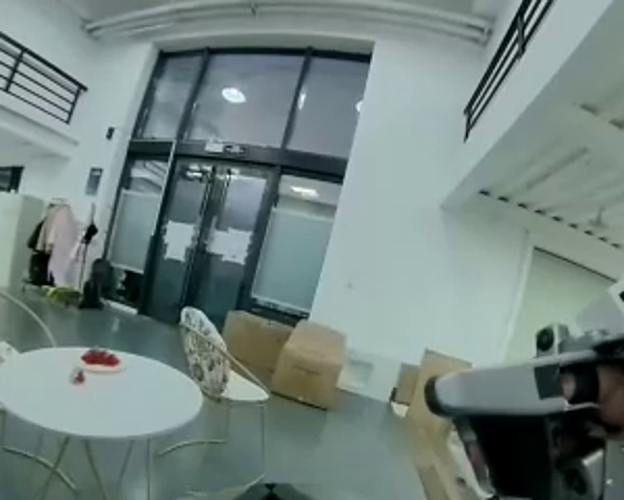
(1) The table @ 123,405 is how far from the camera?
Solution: Approximately 52.0 centimeters.
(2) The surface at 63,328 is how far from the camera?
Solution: Approximately 284.2 centimeters.
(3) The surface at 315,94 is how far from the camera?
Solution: Approximately 465.5 centimeters.
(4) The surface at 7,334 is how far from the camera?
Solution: Approximately 218.9 centimeters.
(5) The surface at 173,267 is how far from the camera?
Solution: Approximately 436.8 centimeters.
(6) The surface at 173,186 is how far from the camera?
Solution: Approximately 459.2 centimeters.
